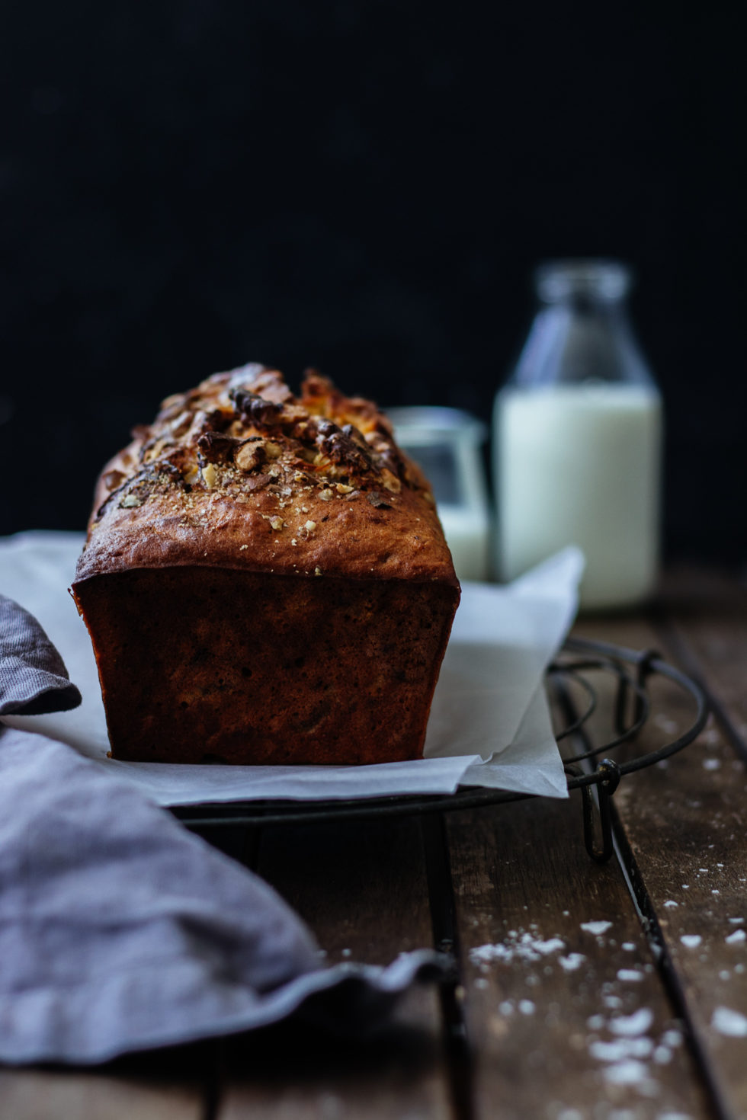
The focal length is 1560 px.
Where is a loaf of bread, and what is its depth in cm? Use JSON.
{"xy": [267, 580], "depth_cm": 40.0}
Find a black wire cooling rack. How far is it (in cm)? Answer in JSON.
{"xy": [570, 736], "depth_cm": 48.8}
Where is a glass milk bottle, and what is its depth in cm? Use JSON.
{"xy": [580, 438], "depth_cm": 65.5}
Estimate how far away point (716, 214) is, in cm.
76.6
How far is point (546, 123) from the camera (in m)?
0.755
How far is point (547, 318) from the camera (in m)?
0.667
